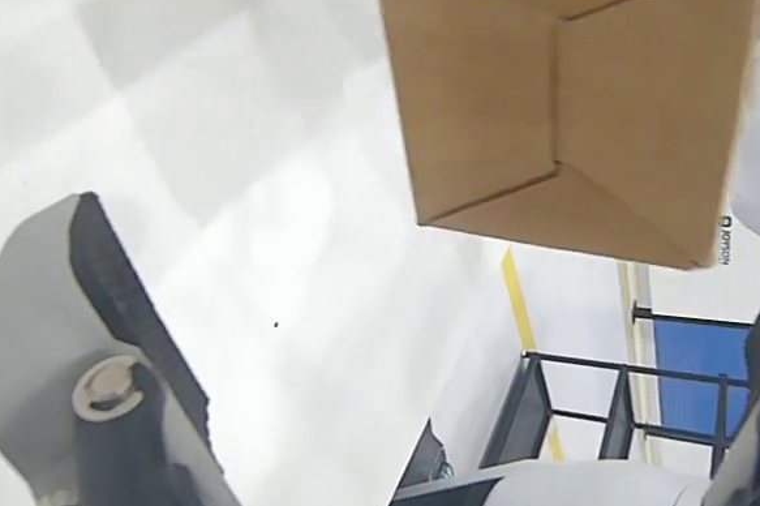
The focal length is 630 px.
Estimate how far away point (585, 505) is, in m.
0.553
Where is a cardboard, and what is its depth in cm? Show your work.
Pixel: (570, 17)
Opposite edges: (383, 21), (748, 66)
Apparent size = sqrt((748 - 383)**2 + (66 - 21)**2) = 368 px
Actual size ~ 8.0 cm
Depth = focal length * actual size / apparent size = 630 * 8.0 / 368 = 13.7 cm
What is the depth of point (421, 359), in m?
0.448
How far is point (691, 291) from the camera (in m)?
3.999
